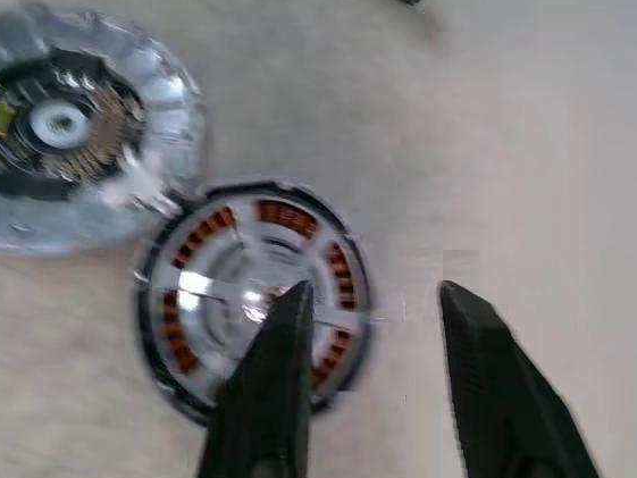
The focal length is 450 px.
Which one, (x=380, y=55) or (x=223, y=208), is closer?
(x=223, y=208)

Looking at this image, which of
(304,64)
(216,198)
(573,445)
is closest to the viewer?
(573,445)

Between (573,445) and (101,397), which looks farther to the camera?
(101,397)

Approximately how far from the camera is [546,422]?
0.065 meters

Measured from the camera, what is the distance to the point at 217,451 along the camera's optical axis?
6.2 centimetres

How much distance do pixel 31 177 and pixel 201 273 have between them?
6.1cm

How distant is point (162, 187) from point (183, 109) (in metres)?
0.034

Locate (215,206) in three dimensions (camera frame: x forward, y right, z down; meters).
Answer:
(0.159, -0.036, -0.012)

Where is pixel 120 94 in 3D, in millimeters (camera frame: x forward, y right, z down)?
(161, -71, -52)

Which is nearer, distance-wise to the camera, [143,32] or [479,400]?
[479,400]

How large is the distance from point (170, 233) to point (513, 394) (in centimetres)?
11.8

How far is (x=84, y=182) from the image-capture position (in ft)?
0.486

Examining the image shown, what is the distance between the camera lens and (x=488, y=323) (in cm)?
8.3

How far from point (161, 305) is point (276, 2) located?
0.528ft

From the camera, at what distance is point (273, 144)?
0.644ft

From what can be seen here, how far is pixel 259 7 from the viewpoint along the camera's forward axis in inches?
8.40

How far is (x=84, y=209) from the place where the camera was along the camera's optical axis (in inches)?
5.74

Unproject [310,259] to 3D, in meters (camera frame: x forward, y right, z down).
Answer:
(0.171, -0.003, 0.008)

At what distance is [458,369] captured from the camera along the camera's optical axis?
8.6 cm

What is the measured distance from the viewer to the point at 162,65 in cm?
17.2

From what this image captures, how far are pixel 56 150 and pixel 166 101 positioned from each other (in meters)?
0.042

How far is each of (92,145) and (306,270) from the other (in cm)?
8.6

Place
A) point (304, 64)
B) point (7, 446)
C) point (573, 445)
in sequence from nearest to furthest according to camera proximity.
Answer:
point (573, 445) → point (7, 446) → point (304, 64)
